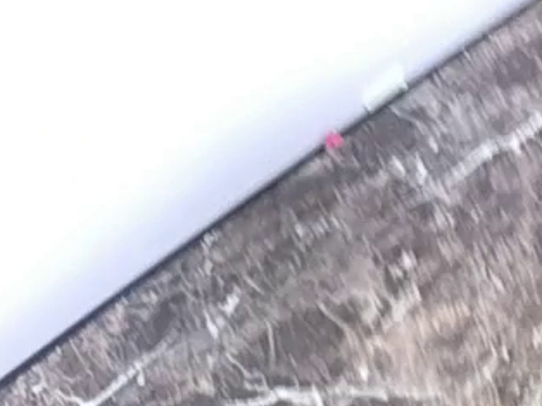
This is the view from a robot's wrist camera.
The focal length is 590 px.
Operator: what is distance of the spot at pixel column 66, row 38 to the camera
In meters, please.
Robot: 0.453 meters.
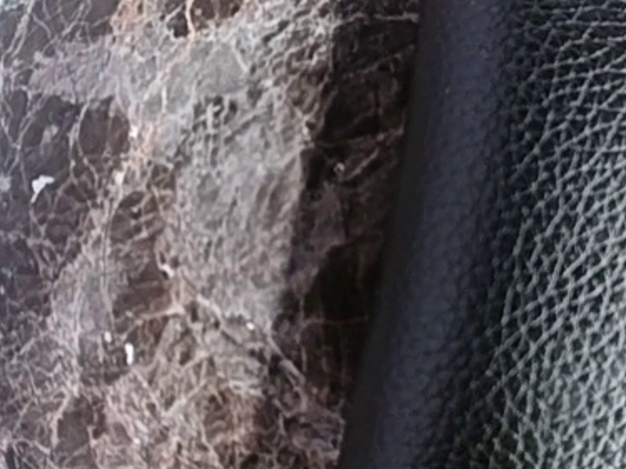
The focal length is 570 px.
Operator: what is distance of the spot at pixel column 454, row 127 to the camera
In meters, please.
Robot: 0.071 meters.
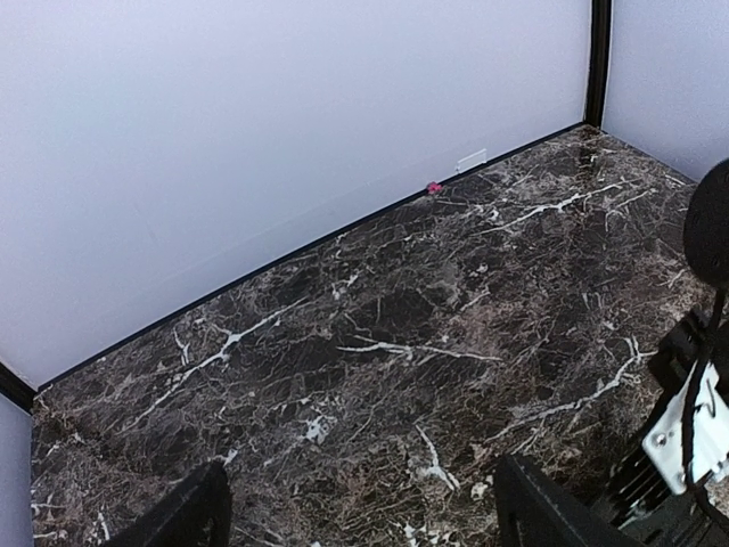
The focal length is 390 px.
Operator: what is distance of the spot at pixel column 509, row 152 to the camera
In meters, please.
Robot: 0.646 meters.
